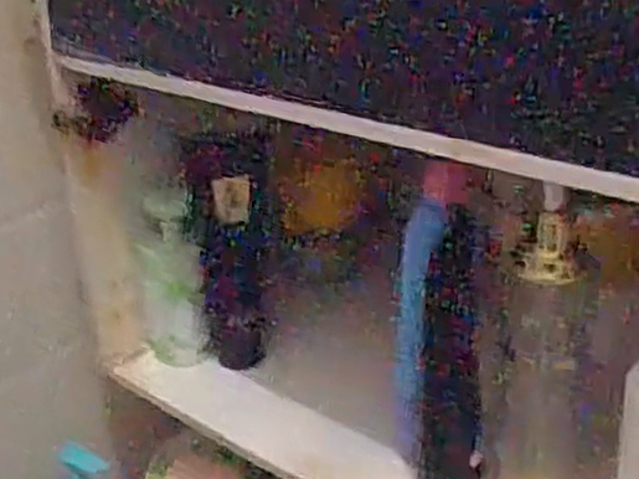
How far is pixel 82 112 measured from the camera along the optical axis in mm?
753

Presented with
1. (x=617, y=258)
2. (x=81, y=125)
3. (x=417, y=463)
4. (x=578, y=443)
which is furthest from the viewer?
(x=81, y=125)

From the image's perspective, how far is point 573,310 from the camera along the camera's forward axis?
586 millimetres

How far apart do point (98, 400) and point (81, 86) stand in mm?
314

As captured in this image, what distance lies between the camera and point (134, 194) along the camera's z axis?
79.2cm

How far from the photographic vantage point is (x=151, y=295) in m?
0.82

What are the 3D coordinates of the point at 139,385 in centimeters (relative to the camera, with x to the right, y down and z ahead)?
(-16.7, 13.5, 83.4)

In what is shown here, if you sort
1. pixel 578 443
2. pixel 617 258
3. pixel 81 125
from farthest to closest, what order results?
1. pixel 81 125
2. pixel 578 443
3. pixel 617 258

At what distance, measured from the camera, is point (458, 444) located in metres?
0.66

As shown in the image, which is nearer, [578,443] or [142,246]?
[578,443]

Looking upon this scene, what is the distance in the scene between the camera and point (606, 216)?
54.2 cm

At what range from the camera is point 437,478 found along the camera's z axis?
0.67 m

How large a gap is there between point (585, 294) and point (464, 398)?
0.406ft

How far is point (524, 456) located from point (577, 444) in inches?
1.58

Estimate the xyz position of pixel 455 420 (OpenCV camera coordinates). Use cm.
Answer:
(9.7, 12.9, 65.7)

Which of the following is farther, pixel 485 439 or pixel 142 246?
pixel 142 246

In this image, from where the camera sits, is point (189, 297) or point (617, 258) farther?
point (189, 297)

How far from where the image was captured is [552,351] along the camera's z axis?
0.60 metres

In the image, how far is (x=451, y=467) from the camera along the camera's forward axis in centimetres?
66.5

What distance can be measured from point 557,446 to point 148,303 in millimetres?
384

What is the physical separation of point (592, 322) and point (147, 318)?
412mm

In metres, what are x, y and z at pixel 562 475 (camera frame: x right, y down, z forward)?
(0.161, 0.158, 0.620)

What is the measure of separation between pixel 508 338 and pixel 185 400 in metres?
0.34
